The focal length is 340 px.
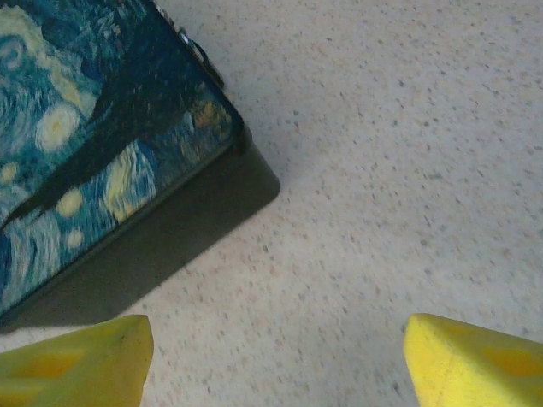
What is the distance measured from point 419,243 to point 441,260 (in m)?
0.016

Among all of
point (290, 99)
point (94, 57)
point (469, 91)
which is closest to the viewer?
point (94, 57)

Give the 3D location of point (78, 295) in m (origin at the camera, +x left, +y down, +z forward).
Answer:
(0.108, 0.052, 0.186)

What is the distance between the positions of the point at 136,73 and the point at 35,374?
165mm

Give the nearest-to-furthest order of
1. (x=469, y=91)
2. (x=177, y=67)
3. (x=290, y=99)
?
(x=177, y=67) < (x=469, y=91) < (x=290, y=99)

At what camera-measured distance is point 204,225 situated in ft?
0.676

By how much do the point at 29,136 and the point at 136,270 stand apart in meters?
0.103

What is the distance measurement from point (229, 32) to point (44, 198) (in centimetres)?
20.8

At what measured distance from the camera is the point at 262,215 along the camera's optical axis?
0.237 m

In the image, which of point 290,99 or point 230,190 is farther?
point 290,99

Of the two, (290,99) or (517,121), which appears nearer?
(517,121)

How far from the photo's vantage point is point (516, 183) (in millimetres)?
200

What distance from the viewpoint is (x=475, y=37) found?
0.235 metres

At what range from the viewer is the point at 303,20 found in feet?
0.918

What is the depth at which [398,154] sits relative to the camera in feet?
0.736

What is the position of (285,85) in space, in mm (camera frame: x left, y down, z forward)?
(-11, -94, 265)

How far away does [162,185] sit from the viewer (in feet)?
0.537

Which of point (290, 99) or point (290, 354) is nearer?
point (290, 354)

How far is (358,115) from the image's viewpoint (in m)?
0.241

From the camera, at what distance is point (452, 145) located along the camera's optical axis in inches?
8.53

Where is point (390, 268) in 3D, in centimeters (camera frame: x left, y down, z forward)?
(-7.3, 4.0, 20.4)

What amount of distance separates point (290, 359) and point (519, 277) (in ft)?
0.459

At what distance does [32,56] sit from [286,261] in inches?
8.51
